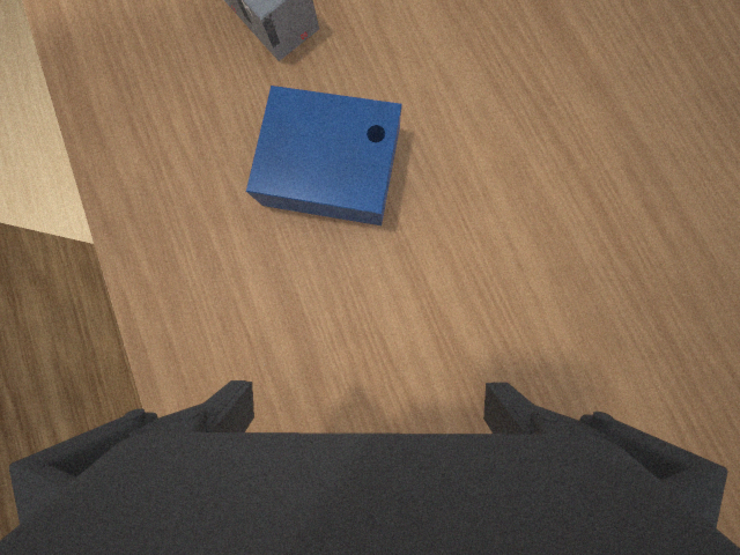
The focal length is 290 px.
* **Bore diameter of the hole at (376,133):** 1.1 cm
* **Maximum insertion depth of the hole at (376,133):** 1.6 cm
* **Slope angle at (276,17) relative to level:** 90°
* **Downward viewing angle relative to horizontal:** 83°
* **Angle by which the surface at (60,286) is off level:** 90°
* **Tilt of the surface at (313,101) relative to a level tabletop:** 0°
